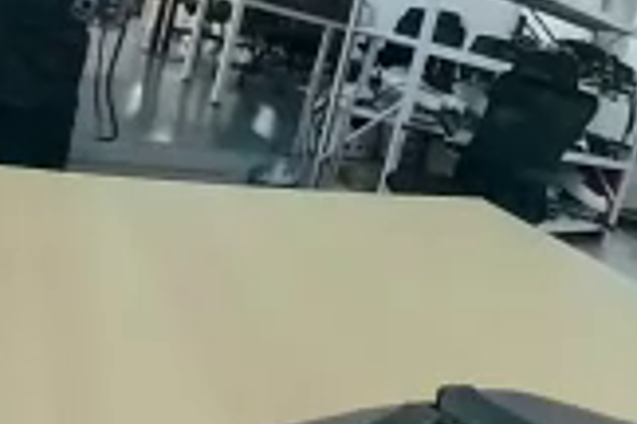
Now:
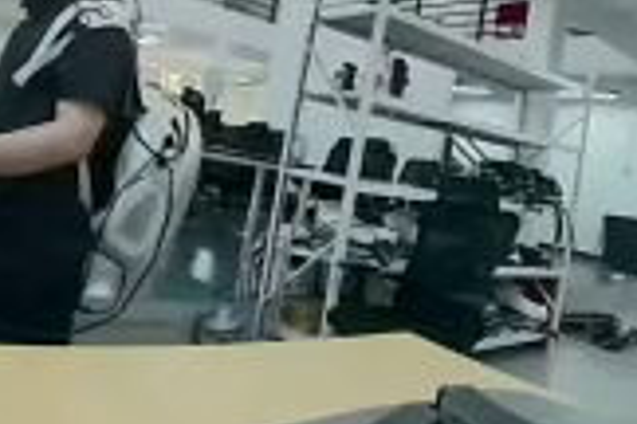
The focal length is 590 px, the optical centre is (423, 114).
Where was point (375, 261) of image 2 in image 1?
[440, 128]
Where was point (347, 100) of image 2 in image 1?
out of view
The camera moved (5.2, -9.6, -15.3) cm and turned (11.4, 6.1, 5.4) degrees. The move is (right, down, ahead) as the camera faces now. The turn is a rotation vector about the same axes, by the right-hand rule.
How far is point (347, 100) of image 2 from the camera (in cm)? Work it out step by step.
In image 1: out of view, so can't triangulate
Estimated depth ≈ 279.4 cm
